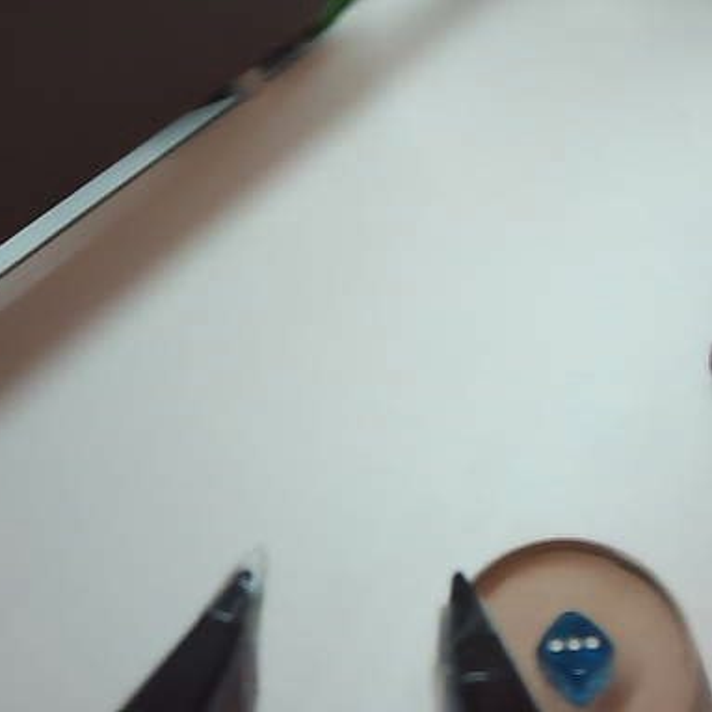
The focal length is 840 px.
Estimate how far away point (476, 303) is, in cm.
39.0
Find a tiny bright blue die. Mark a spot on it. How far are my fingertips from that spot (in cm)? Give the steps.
Where the fingertips would meet: pixel (349, 606), depth ~ 9.5 cm
Tiny bright blue die: pixel (575, 659), depth ~ 16.3 cm
Forward = object depth - fingertip depth = 16.3 - 9.5 = 6.8 cm
Right of the fingertips ~ 3.7 cm
Down from the fingertips ~ 3.7 cm
Total distance = sqrt(forward**2 + right**2 + down**2) = sqrt(6.8**2 + 3.7**2 + 3.7**2) = 8.6 cm
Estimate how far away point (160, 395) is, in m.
0.398
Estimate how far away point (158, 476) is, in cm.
36.0
